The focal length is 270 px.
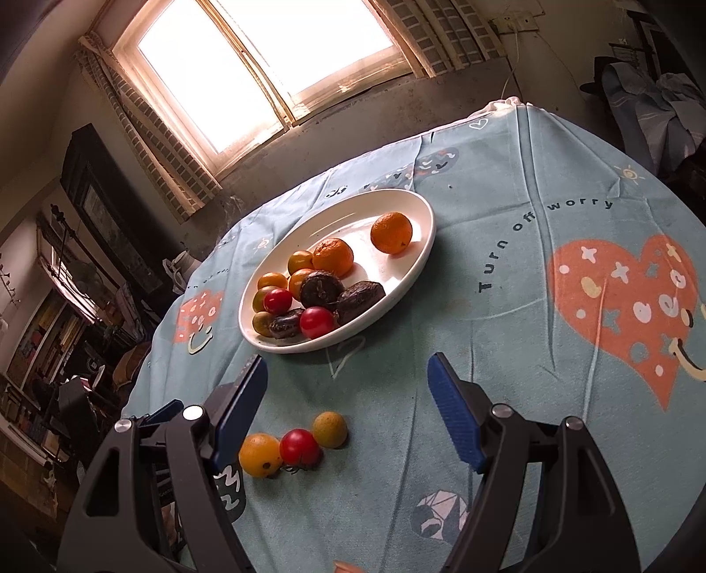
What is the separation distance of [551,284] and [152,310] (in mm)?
2271

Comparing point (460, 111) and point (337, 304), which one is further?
point (460, 111)

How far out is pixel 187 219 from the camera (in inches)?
42.34

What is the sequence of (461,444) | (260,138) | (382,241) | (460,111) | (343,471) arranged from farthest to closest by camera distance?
1. (260,138)
2. (460,111)
3. (382,241)
4. (343,471)
5. (461,444)

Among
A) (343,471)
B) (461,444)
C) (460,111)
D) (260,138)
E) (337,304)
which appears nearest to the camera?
(461,444)

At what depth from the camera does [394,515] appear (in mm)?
117

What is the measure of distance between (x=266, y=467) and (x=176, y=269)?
113.3 cm

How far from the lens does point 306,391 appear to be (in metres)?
0.225

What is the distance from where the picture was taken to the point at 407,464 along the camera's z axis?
0.140 metres

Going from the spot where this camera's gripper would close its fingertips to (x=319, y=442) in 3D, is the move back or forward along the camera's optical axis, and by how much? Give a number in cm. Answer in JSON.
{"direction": "forward", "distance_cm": 3.9}

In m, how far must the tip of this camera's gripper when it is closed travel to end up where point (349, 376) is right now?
0.091

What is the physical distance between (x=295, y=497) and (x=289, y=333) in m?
0.147

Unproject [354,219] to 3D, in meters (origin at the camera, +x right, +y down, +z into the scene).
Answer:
(0.006, -0.096, 0.372)

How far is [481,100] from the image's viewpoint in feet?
2.460

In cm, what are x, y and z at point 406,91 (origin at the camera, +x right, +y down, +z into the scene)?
(21.2, -73.4, 80.0)

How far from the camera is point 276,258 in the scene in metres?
0.393

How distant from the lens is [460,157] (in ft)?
1.096

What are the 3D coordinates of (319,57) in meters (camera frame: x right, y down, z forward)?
(-0.116, -0.883, 0.752)

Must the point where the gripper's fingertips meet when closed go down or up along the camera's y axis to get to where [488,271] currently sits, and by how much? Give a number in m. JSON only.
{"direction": "up", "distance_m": 0.051}

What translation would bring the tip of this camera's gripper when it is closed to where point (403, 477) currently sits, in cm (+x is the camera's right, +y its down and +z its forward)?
(3.2, 7.9, 0.5)

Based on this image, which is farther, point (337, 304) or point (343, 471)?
point (337, 304)

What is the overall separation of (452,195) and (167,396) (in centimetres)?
47.4

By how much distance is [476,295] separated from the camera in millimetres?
196

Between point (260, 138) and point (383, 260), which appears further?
point (260, 138)

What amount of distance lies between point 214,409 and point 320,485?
0.128 meters

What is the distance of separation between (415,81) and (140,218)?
1648mm

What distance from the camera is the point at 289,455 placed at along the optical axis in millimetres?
163
